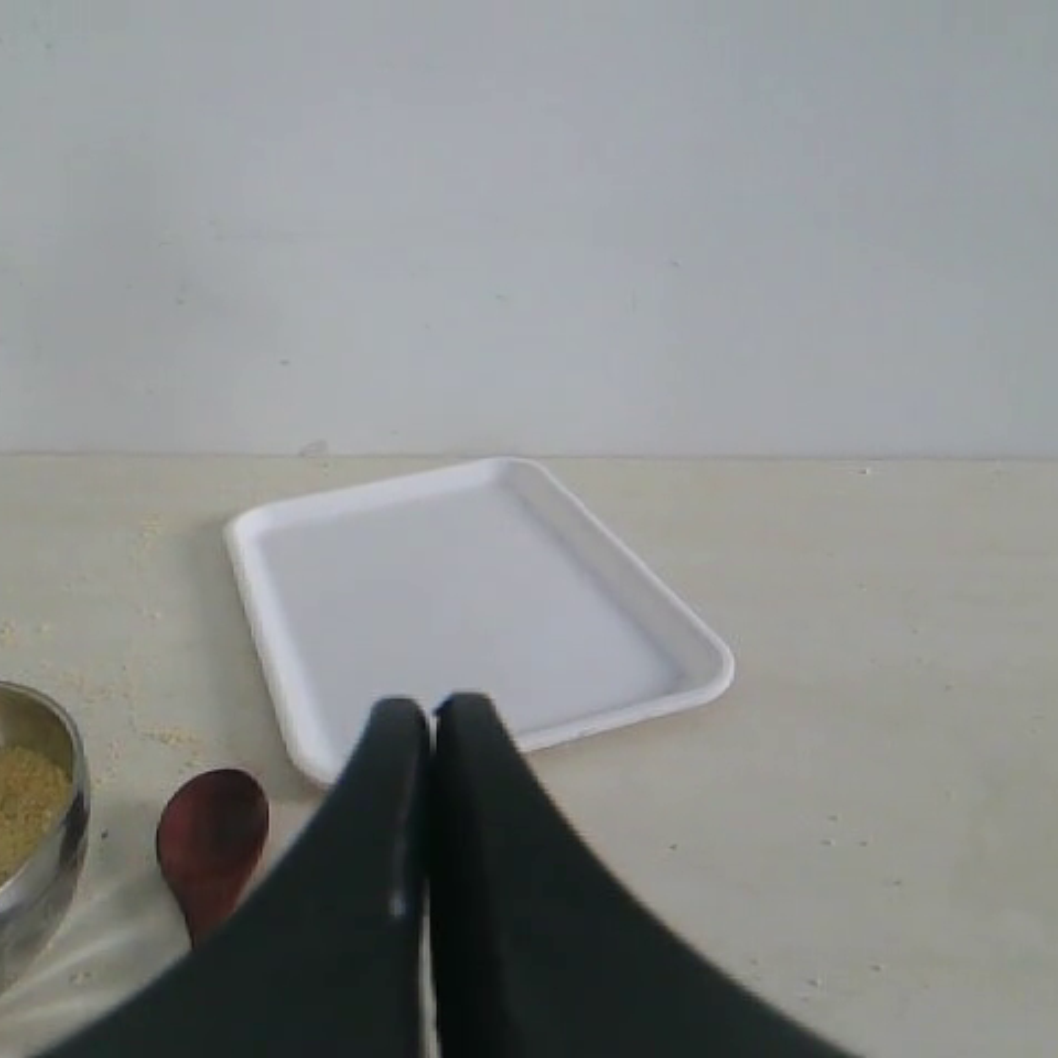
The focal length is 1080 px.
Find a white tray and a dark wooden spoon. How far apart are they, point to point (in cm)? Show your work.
White tray: at (430, 585), depth ≈ 56.7 cm
Dark wooden spoon: at (210, 838), depth ≈ 40.0 cm
Offset in the image plane ≈ 11.1 cm
Depth offset = 56.7 - 40.0 = 16.7 cm
Straight-line distance = √(offset in the image plane² + depth offset²) = √(11.1² + 16.7²) = 20.1 cm
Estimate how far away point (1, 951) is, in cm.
32.3
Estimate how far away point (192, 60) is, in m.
0.60
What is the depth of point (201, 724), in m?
0.48
